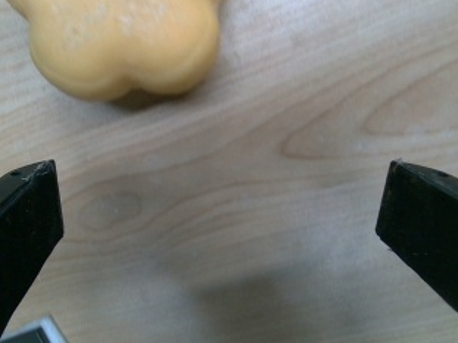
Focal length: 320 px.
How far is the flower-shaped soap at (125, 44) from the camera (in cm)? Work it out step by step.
Physical span ≈ 4.7 cm
Opposite edges: (30, 44), (217, 44)
Apparent span = 217 − 30 = 187 px
Distance from the camera = focal length × physical span ÷ apparent span = 320 × 4.7 ÷ 187 = 8.0 cm
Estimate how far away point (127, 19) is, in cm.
7.5
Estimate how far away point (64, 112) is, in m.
0.115
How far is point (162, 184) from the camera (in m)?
0.117
